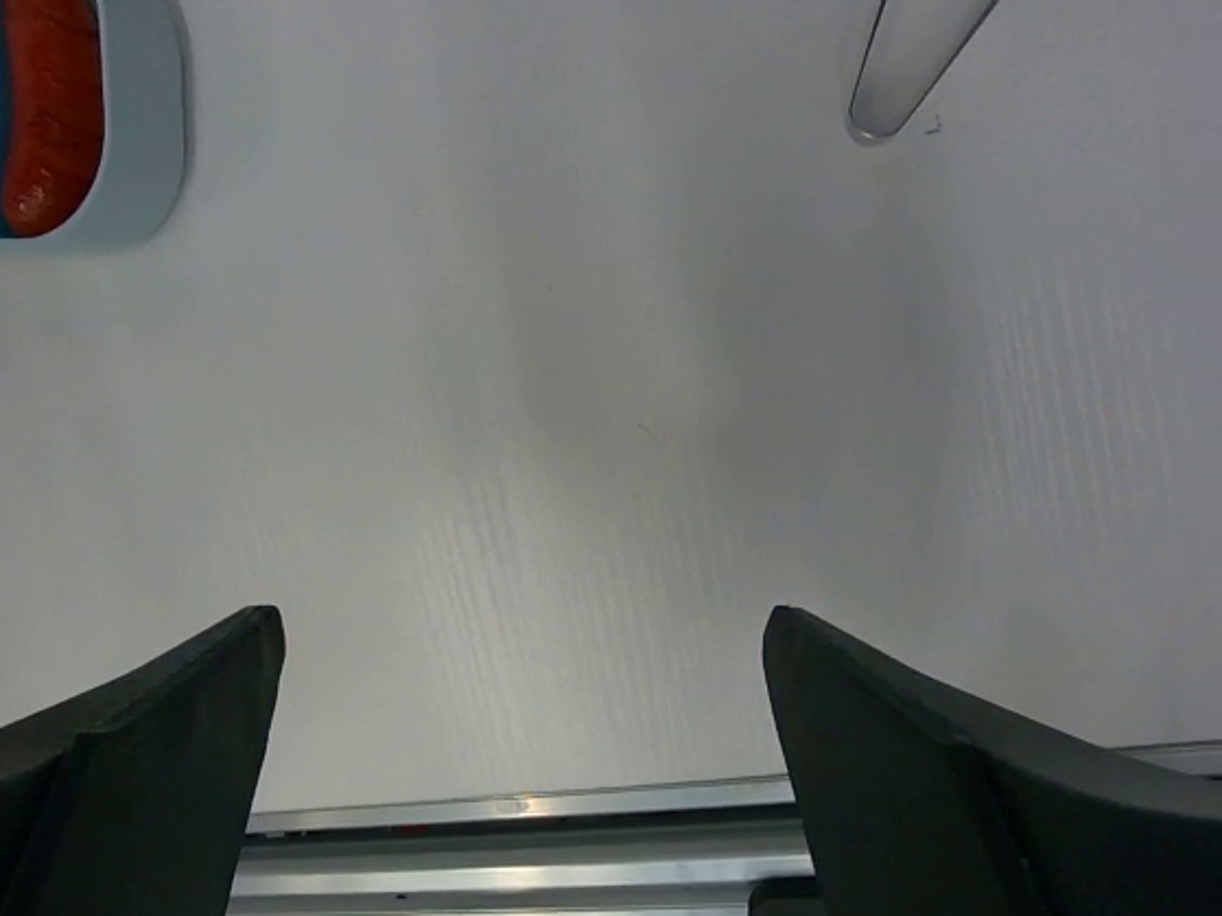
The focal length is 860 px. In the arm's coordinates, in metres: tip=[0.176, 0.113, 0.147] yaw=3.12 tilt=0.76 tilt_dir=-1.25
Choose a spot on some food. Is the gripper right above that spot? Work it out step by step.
Food: pixel (53, 33)
Going straight down, the gripper lands at: (655, 514)
Error right in the picture ≈ -0.191 m
Error up in the picture ≈ 0.156 m
Picture right, in the arm's axes = (cos(yaw), sin(yaw)) = (cos(3.12), sin(3.12)) = (-1.000, 0.022)
Picture up, in the arm's axes = (-sin(yaw), cos(yaw)) = (-0.022, -1.000)
Move = error right * picture right + error up * picture up = -0.191 * (-1.000, 0.022) + 0.156 * (-0.022, -1.000) = (0.188, -0.160) m
Goal = tip + move = (0.176, 0.113) + (0.188, -0.160) = (0.364, -0.047) m
Length of the move = sqrt(0.188^2 + (-0.160)^2) = 0.247 m
Lined up (within 0.02 m)? 0.247 >= 0.02, so no
